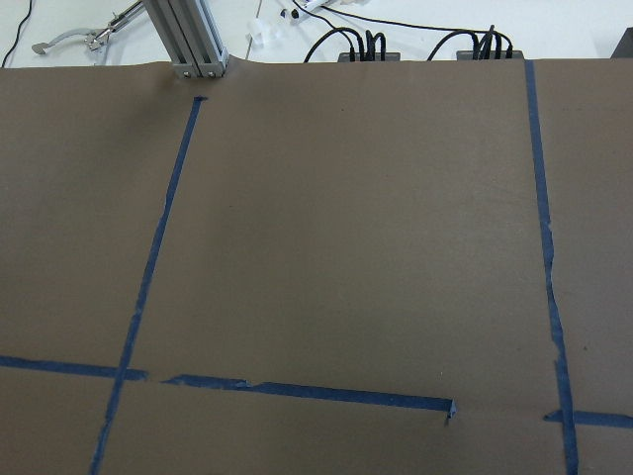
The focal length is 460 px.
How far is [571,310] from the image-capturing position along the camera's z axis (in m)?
0.41

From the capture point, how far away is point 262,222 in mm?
489

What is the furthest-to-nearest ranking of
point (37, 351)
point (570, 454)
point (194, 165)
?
point (194, 165) → point (37, 351) → point (570, 454)

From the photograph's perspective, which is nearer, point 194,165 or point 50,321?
point 50,321

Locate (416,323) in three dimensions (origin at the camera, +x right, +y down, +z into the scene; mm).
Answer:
(91, 80, 421)

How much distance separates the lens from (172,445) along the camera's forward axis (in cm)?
39.8

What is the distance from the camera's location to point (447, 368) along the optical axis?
1.312 feet

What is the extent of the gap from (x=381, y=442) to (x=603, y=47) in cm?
65.1

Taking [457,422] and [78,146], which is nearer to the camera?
[457,422]

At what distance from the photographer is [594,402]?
37.4 centimetres

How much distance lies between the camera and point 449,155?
49.8 cm

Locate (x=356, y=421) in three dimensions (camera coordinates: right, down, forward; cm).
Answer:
(3.3, 15.8, 39.0)

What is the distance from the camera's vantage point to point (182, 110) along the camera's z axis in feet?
1.88

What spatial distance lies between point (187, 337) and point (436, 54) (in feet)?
1.78

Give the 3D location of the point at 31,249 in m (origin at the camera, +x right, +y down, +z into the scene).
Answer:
(-0.319, 0.016, 0.508)

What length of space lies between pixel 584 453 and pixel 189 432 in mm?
325

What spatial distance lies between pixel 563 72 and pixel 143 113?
1.666 ft

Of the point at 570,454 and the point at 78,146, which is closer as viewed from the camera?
the point at 570,454

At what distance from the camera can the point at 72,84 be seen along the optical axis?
2.030ft

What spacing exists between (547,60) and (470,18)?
235 millimetres

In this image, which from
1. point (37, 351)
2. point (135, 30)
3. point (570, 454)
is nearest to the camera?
point (570, 454)

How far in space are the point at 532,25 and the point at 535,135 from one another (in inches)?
12.37

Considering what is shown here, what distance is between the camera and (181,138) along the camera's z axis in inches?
21.80
